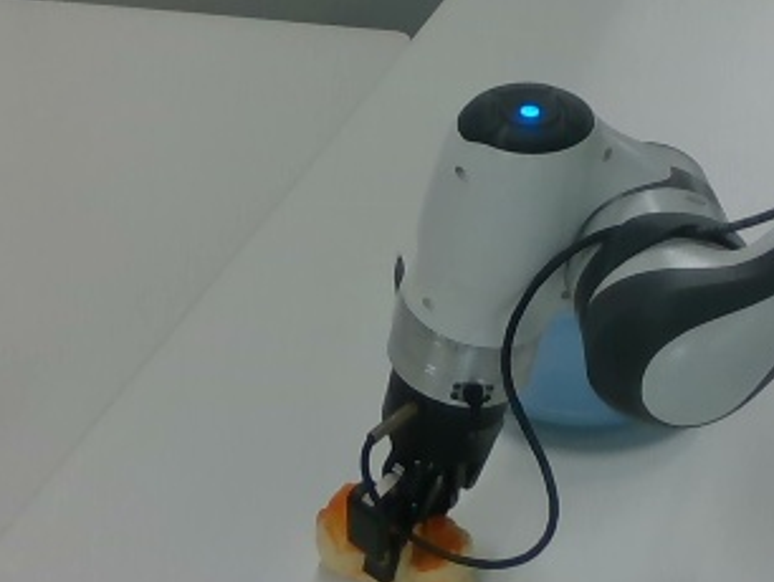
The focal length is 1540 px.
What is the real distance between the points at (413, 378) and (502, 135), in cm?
16.5
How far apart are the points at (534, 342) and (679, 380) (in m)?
0.12
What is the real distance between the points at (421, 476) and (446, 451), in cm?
3.7
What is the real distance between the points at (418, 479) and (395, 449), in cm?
2.8
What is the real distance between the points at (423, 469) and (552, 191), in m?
0.22
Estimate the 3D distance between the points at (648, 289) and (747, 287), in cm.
4.9
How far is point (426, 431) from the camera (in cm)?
91.7
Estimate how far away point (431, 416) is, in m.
0.91
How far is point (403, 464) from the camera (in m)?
0.94
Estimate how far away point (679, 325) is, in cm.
76.8
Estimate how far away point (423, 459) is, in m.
0.93
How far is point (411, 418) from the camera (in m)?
0.92
